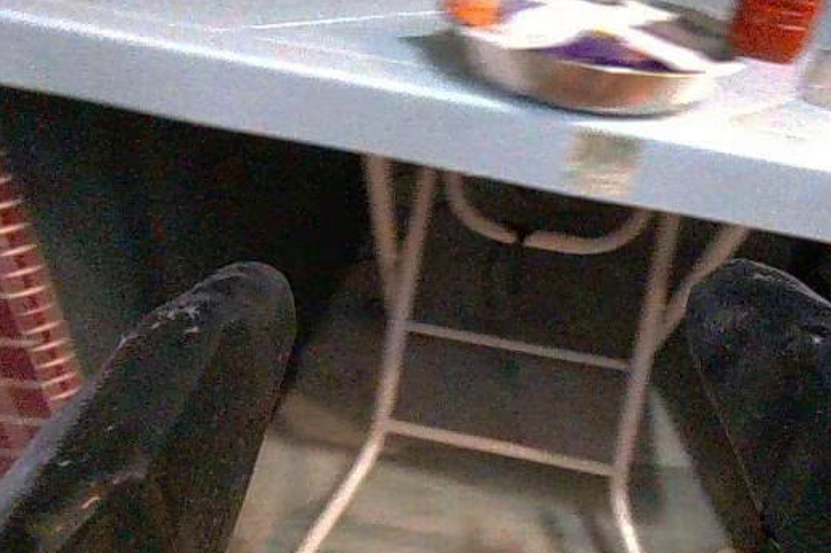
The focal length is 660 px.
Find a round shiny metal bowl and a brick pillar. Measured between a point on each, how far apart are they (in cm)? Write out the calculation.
Round shiny metal bowl: pixel (571, 84), depth ~ 31.1 cm
Brick pillar: pixel (7, 372), depth ~ 52.1 cm
Offset across the image ~ 44.5 cm
Depth offset = 52.1 - 31.1 = 21.0 cm
Distance = sqrt(offset across the image**2 + depth offset**2) = sqrt(44.5**2 + 21.0**2) = 49.2 cm
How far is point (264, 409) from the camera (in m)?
0.088
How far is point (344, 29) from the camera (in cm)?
40.5
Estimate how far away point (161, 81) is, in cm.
35.3
